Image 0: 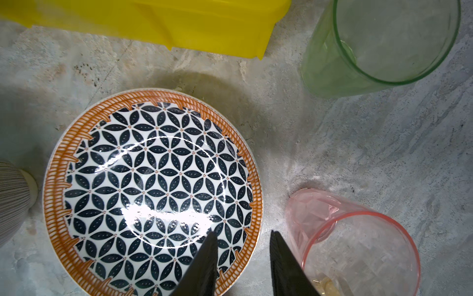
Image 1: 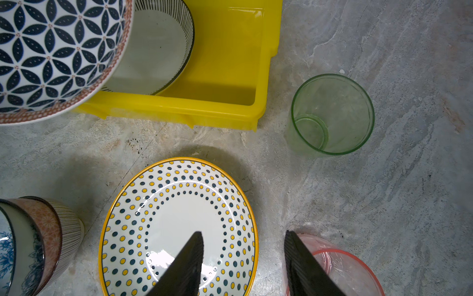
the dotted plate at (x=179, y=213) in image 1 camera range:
24.2 centimeters
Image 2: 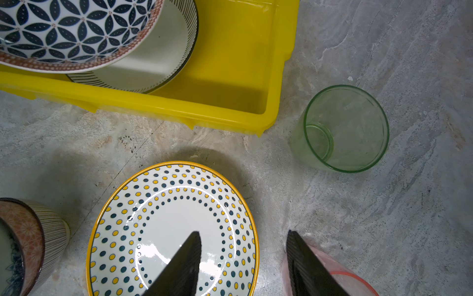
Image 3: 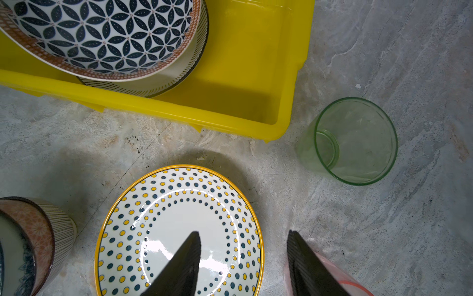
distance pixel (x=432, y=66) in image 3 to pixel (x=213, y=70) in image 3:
35.8 centimeters
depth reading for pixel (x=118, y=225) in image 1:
22.7 centimeters
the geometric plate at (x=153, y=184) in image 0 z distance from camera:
18.6 centimeters
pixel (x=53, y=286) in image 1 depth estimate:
24.1 centimeters
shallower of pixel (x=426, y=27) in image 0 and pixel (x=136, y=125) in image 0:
pixel (x=426, y=27) in image 0
